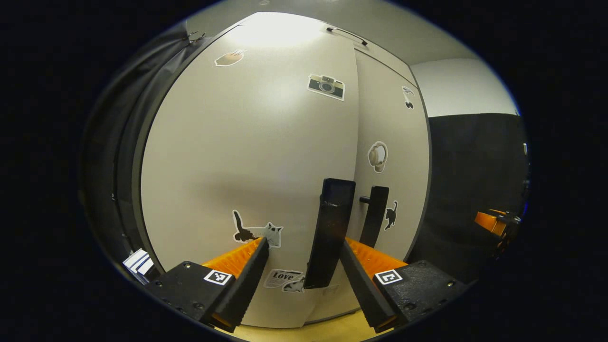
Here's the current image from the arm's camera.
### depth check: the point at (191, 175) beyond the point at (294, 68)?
No

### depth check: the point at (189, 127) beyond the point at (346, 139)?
No

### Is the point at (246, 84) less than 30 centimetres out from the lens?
Yes

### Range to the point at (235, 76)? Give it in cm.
12.1 centimetres

